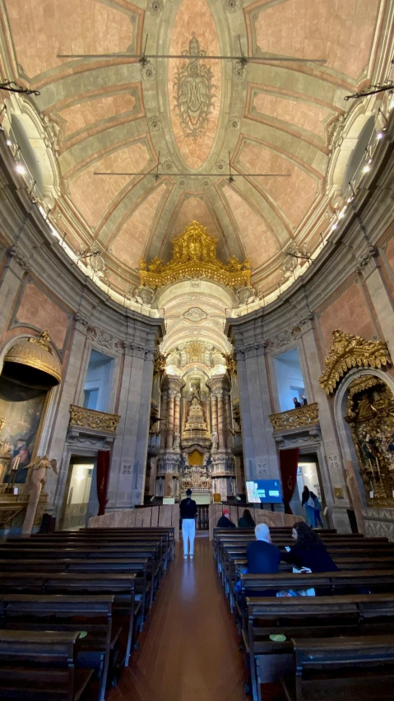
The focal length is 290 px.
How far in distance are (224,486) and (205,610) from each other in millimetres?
18793

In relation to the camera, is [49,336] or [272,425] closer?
[49,336]

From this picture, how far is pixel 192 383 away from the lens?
87.6ft

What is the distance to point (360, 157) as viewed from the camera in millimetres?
9641

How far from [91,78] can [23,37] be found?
2381 mm

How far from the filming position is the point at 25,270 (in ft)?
27.0

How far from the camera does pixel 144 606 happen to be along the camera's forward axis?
125 inches

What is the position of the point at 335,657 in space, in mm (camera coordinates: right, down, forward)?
(645, 1435, 1372)

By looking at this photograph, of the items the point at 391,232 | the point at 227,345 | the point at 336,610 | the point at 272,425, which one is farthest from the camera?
the point at 227,345

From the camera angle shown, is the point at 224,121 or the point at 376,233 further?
the point at 224,121

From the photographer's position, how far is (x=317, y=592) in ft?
8.54

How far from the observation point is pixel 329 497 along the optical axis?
8.67 m

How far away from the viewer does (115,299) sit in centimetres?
1321

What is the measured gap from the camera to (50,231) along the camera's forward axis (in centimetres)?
882

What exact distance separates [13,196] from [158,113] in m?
8.24

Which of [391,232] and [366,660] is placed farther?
[391,232]

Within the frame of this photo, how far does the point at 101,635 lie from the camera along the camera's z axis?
212 centimetres

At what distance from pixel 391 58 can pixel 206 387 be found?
72.0 feet

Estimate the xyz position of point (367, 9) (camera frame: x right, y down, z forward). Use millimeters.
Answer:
(4708, -9427, 8125)

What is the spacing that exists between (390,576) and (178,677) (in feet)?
6.51

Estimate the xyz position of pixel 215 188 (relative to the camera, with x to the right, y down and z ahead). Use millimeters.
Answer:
(902, -8057, 14648)

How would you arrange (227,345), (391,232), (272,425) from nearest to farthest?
(391,232) < (272,425) < (227,345)

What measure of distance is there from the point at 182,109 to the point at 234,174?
3.58m
